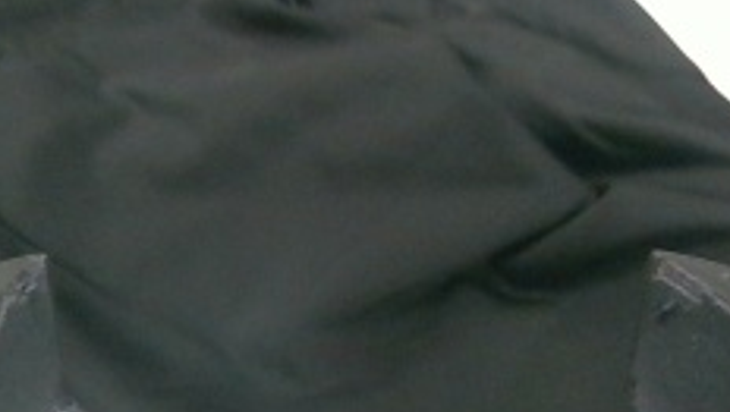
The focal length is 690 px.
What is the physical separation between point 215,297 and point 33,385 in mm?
83

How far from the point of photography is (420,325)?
6.62 inches

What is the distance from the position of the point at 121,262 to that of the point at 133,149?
0.041 meters

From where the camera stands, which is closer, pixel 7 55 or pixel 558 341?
pixel 558 341

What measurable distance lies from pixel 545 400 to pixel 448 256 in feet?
0.136

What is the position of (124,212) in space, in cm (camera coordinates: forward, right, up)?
(17.6, -6.4, -0.2)

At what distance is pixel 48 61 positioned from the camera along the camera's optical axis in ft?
0.693

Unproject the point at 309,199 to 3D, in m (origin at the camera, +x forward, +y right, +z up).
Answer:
(0.182, -0.015, 0.002)

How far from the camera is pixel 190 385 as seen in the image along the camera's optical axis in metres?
0.142

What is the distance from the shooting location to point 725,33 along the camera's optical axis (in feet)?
1.165

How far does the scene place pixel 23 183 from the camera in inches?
6.87

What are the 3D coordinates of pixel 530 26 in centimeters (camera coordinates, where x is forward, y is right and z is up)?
(30.5, 6.8, 7.5)

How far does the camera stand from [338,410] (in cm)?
14.4

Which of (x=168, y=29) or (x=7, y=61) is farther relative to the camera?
(x=168, y=29)

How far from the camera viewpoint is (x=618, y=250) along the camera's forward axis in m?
0.196

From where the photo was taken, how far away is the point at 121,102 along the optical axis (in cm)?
20.6

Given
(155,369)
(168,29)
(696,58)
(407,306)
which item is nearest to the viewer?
(155,369)

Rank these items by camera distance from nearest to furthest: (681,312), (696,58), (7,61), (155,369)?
1. (681,312)
2. (155,369)
3. (7,61)
4. (696,58)

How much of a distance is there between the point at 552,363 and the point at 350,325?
5.1 centimetres

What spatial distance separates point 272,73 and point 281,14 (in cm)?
4.6

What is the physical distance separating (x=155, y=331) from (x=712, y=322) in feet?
0.363

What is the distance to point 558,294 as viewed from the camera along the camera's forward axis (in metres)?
0.185

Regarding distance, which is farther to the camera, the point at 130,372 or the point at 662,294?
the point at 130,372
